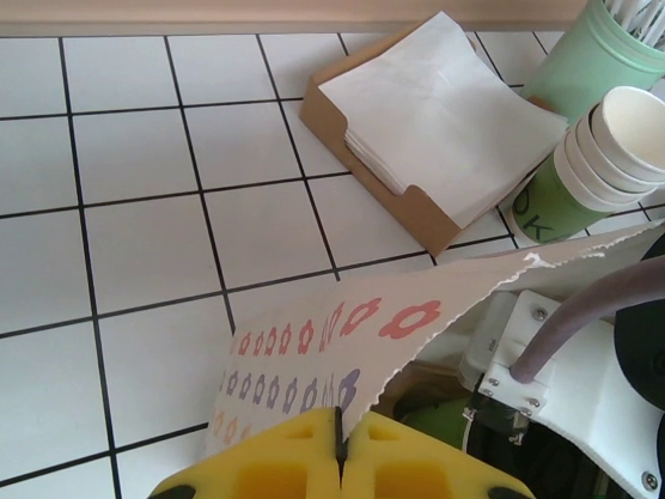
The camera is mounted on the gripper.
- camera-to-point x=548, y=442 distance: 221 mm
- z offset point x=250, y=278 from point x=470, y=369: 219 mm
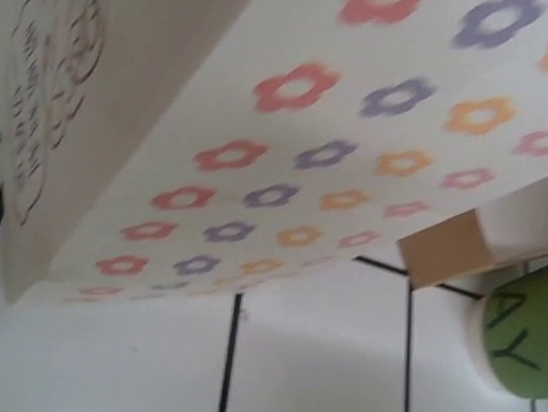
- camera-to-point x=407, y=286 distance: 310 mm
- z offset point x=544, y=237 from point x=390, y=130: 192 mm
